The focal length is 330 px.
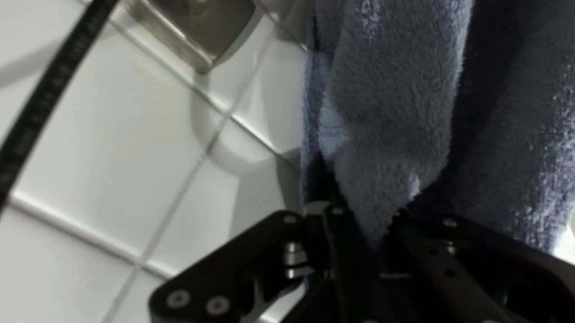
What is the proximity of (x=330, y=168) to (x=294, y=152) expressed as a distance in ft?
0.158

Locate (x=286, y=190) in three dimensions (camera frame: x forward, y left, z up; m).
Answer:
(0.177, 0.001, -0.016)

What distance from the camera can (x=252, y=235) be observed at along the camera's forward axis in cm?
10.9

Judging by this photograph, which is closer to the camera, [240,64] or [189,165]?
[189,165]

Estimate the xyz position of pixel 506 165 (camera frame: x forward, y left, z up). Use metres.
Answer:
(0.122, -0.081, -0.002)

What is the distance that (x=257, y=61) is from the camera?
0.182m

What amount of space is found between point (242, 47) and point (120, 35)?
6.2 cm

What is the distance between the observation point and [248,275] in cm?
9.4

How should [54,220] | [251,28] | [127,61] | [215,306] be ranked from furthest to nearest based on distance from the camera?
[251,28], [127,61], [54,220], [215,306]

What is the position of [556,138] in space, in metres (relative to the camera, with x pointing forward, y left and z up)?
(0.113, -0.092, 0.008)

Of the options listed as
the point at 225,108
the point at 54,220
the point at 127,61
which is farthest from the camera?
the point at 225,108

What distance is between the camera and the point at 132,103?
133 mm

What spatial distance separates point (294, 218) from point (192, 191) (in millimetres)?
50

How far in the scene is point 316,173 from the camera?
0.496 feet

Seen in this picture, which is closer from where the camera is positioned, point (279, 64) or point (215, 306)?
point (215, 306)

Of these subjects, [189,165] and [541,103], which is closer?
[541,103]

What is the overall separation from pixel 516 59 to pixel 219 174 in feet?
0.423

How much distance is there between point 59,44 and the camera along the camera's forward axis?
120 millimetres

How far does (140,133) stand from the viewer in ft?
0.436

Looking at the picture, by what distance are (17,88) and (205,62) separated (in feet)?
0.232

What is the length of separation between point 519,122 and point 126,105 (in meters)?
0.150

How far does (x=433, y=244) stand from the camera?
0.327 ft

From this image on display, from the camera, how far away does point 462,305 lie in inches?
2.88
